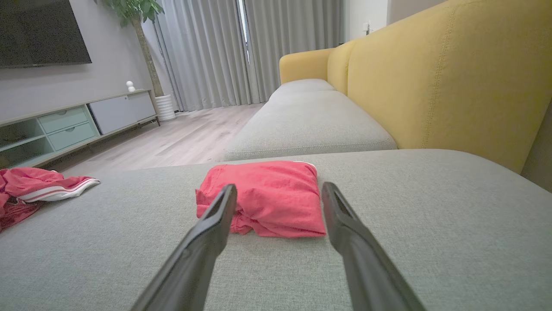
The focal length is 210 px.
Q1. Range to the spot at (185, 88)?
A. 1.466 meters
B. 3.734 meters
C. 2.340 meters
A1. B.

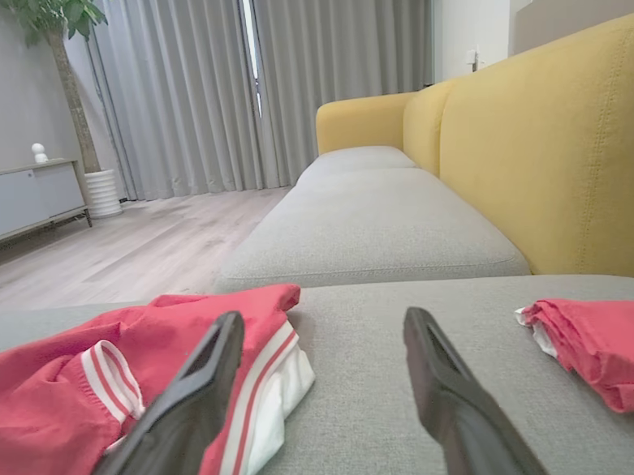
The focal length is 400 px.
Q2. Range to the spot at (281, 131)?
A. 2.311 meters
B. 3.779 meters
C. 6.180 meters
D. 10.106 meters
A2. B.

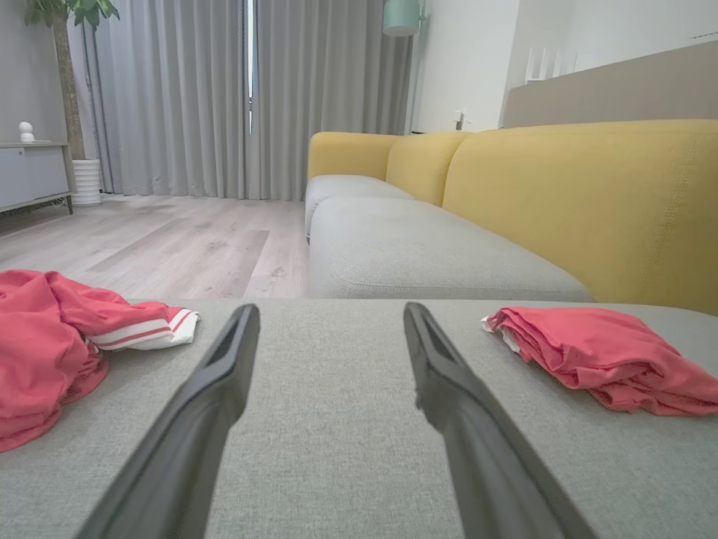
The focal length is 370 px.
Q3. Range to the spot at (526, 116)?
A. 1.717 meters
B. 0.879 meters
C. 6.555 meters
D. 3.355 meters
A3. A.

